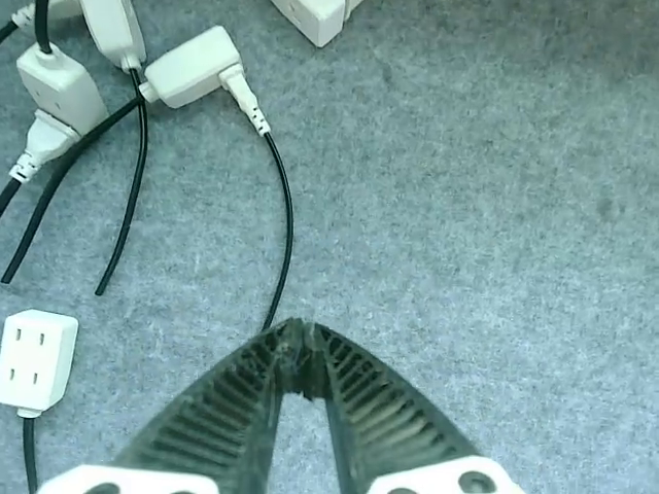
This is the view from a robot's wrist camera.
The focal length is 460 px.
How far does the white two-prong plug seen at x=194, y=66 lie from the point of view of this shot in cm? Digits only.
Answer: 24.1
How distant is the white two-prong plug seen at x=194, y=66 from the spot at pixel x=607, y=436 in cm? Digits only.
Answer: 32.0
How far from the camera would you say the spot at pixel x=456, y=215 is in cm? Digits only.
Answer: 28.4
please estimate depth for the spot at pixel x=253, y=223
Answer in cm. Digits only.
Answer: 27.4
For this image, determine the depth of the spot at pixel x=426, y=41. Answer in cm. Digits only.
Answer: 28.8
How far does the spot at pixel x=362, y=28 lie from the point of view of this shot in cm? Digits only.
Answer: 28.5
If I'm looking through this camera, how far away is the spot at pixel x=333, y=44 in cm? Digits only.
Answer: 28.3
